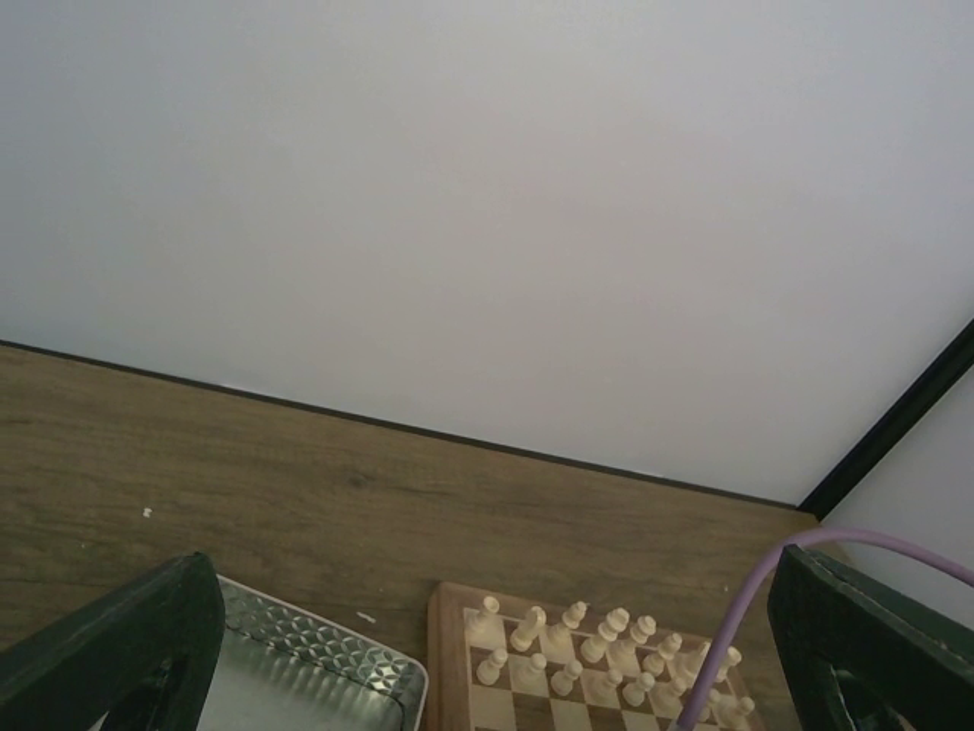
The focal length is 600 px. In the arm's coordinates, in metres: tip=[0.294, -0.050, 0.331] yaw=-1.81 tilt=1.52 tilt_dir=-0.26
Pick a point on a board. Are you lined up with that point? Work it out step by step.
Board: at (464, 704)
Where the gripper would land if lowered vertically: below the image
Error right in the image ≈ 0.106 m
Error up in the image ≈ 0.180 m
Image right, in the arm's axes = (cos(yaw), sin(yaw)) = (cos(-1.81), sin(-1.81)) = (-0.237, -0.972)
Image up, in the arm's axes = (-sin(yaw), cos(yaw)) = (0.972, -0.237)
Move = error right · image right + error up · image up = 0.106 · (-0.237, -0.972) + 0.180 · (0.972, -0.237) = (0.150, -0.146) m
Target = tip + move = (0.294, -0.050) + (0.150, -0.146) = (0.444, -0.196) m
Length of the move = √(0.150² + (-0.146)²) = 0.209 m
Lined up (within 0.02 m)? 0.209 ≥ 0.02, so no
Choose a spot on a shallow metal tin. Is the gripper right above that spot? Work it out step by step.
Shallow metal tin: at (296, 670)
Where the gripper would land if lowered vertically: below the image
Error right in the image ≈ -0.006 m
Error up in the image ≈ 0.185 m
Image right, in the arm's axes = (cos(yaw), sin(yaw)) = (cos(-1.81), sin(-1.81)) = (-0.237, -0.972)
Image up, in the arm's axes = (-sin(yaw), cos(yaw)) = (0.972, -0.237)
Move = error right · image right + error up · image up = -0.006 · (-0.237, -0.972) + 0.185 · (0.972, -0.237) = (0.181, -0.038) m
Target = tip + move = (0.294, -0.050) + (0.181, -0.038) = (0.475, -0.088) m
Length of the move = √(0.181² + (-0.038)²) = 0.185 m
Lined up (within 0.02 m)? 0.185 ≥ 0.02, so no
